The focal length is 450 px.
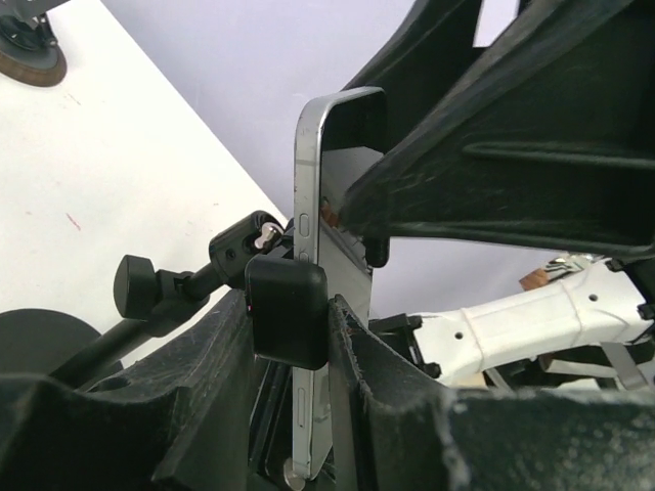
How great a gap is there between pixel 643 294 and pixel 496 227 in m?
0.35

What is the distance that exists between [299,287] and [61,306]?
25.7 centimetres

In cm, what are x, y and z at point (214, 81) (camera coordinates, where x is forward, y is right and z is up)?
(61.8, -16.0, 23.1)

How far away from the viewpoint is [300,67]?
23.66 inches

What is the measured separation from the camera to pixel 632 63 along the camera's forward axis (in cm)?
11.1

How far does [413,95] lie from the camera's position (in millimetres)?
195

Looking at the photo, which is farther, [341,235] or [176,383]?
[341,235]

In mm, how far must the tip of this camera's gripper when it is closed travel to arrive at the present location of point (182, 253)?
321

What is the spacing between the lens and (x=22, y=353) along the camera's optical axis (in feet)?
0.85

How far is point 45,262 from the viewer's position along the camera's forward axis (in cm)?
31.1

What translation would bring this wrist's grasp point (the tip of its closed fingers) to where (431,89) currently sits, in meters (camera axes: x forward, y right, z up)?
(0.048, 0.057, 0.086)

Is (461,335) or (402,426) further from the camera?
(461,335)

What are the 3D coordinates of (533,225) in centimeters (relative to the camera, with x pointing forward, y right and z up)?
(12.4, 5.6, 0.5)

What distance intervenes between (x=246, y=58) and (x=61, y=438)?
2.075ft

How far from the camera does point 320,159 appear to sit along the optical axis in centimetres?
11.8

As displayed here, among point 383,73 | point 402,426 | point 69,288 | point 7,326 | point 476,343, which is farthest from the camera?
point 476,343

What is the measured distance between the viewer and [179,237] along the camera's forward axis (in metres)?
0.45

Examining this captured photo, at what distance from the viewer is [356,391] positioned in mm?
71

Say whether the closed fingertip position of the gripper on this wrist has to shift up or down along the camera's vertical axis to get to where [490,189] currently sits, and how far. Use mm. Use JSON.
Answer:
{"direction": "up", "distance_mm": 33}

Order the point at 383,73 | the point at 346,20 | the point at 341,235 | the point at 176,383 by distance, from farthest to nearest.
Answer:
the point at 346,20, the point at 383,73, the point at 341,235, the point at 176,383

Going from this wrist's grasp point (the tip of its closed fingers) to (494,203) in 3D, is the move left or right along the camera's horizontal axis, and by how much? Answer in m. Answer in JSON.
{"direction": "right", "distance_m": 0.057}

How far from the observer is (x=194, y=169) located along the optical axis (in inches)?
20.93

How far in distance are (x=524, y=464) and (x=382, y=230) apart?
0.302ft

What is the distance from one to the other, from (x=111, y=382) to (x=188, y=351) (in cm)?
2.0

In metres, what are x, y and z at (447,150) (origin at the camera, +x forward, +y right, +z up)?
(0.113, 0.030, 0.024)

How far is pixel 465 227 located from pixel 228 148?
58.9cm

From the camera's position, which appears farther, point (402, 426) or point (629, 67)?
point (629, 67)
